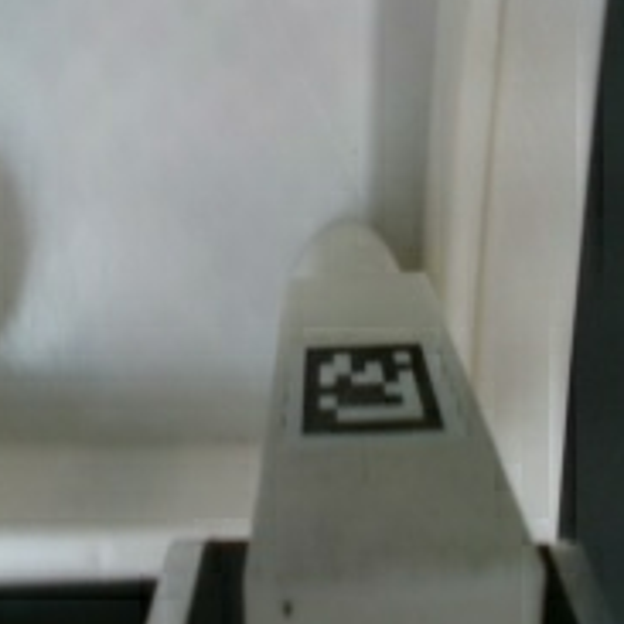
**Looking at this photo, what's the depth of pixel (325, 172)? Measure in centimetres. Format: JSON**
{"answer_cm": 13.8}

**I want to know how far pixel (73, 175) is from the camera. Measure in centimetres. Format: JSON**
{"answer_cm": 13.7}

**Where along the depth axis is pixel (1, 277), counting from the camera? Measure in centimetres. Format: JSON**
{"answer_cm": 14.2}

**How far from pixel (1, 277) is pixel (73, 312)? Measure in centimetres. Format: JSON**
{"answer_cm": 1.8}

